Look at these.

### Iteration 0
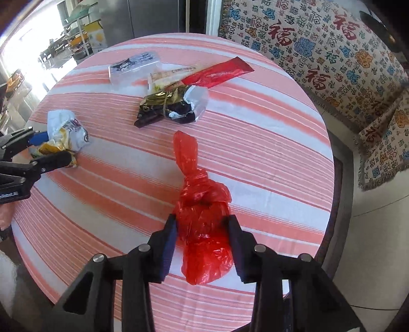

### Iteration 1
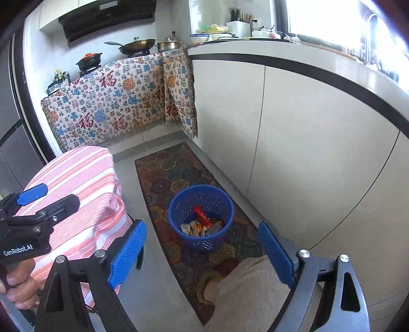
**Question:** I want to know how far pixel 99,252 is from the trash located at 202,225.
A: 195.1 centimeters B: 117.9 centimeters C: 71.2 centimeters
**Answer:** C: 71.2 centimeters

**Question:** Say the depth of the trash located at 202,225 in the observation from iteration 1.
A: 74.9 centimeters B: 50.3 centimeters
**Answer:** A: 74.9 centimeters

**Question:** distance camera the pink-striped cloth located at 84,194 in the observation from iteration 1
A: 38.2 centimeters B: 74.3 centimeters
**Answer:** A: 38.2 centimeters

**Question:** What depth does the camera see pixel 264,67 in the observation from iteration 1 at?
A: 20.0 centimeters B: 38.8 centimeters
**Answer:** B: 38.8 centimeters

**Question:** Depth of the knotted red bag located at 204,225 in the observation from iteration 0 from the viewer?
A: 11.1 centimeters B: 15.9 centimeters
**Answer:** A: 11.1 centimeters

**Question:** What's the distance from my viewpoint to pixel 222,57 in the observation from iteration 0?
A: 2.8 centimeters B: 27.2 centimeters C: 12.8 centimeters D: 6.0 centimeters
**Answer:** B: 27.2 centimeters

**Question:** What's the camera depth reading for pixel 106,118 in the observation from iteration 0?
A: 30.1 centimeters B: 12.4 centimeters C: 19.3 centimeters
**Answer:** C: 19.3 centimeters

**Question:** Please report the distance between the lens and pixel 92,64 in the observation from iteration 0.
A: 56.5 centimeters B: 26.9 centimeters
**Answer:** B: 26.9 centimeters

